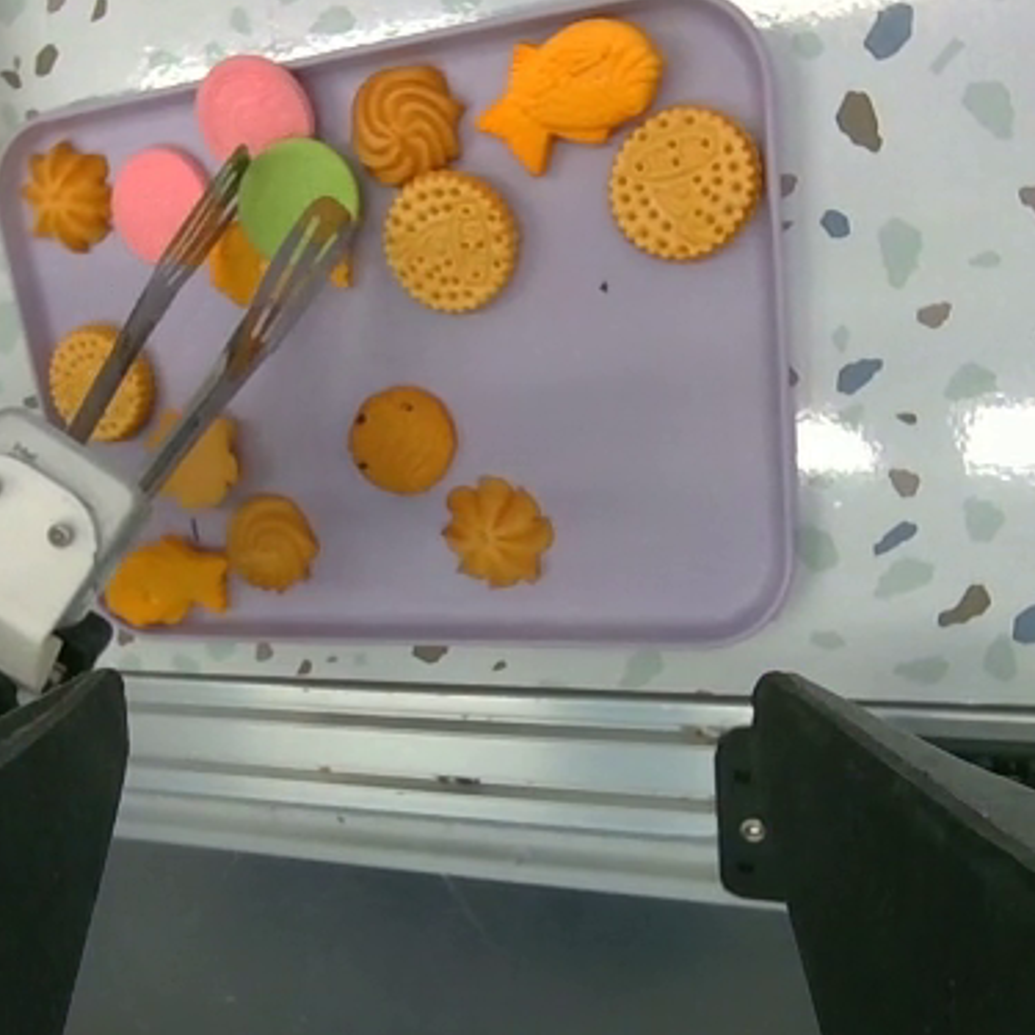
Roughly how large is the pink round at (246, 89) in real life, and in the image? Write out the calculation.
Real size ≈ 3.1 cm
Endpoints: (235, 55), (264, 144)
Size in pixels = √((264 - 235)² + (144 - 55)²) = 94 px
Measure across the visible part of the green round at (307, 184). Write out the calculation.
Real size ≈ 4.3 cm
Endpoints: (239, 213), (349, 167)
Size in pixels = √((349 - 239)² + (213 - 167)²) = 119 px
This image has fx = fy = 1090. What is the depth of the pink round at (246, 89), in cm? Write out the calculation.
Depth = focal length × real size / size in pixels = 1090 × 3.1 / 94 = 35.9 cm
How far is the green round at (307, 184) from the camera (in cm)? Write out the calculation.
Depth = focal length × real size / size in pixels = 1090 × 4.3 / 119 = 39.4 cm
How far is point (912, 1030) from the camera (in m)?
0.099
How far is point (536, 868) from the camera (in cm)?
46.2
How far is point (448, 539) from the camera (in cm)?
42.2
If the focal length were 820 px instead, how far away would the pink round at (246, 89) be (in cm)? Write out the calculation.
Depth = focal length × real size / size in pixels = 820 × 3.1 / 94 = 27.0 cm
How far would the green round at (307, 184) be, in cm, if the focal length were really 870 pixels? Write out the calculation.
Depth = focal length × real size / size in pixels = 870 × 4.3 / 119 = 31.4 cm
